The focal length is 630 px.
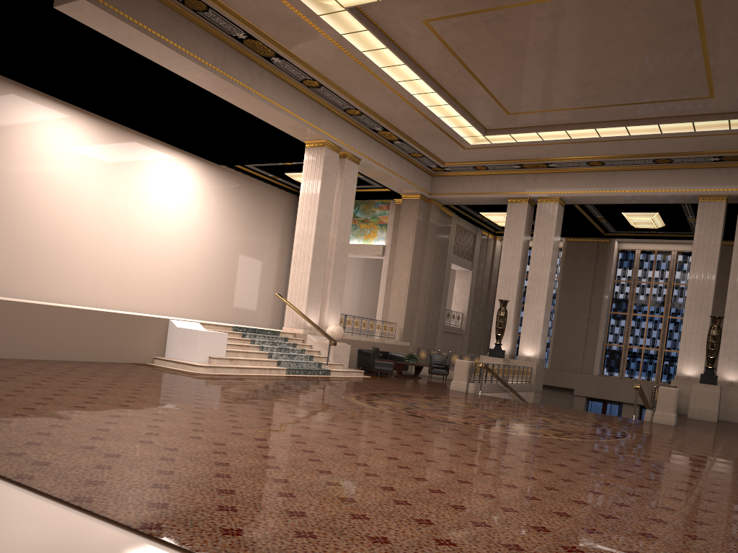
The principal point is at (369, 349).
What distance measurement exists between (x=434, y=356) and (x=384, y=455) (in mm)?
15554

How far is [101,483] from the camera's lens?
12.7 ft

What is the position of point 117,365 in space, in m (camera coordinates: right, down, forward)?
(-4.68, 0.30, 11.80)

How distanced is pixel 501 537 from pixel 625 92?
13976 mm

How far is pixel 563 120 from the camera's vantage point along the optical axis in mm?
16838

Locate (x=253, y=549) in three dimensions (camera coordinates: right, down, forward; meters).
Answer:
(-0.56, 0.96, 3.06)

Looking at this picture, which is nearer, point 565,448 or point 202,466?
point 202,466

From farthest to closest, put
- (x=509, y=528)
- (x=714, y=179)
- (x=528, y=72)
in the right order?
(x=714, y=179)
(x=528, y=72)
(x=509, y=528)

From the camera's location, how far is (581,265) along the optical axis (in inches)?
1049

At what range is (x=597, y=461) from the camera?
7253 millimetres

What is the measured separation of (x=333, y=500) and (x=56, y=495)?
1634mm

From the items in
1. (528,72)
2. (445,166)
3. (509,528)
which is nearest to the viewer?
(509,528)

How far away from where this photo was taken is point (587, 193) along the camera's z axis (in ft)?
65.5

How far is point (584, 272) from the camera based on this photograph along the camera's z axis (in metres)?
26.6

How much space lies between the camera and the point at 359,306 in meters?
30.4

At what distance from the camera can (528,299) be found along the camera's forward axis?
68.7ft

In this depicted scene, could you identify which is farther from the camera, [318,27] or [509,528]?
[318,27]

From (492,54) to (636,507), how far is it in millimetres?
11438

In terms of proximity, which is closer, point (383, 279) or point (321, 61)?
point (321, 61)

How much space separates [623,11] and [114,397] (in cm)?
1076

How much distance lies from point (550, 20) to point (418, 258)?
1141 cm

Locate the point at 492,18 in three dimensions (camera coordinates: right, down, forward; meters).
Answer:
(2.36, -6.33, 12.14)

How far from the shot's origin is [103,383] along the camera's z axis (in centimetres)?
883
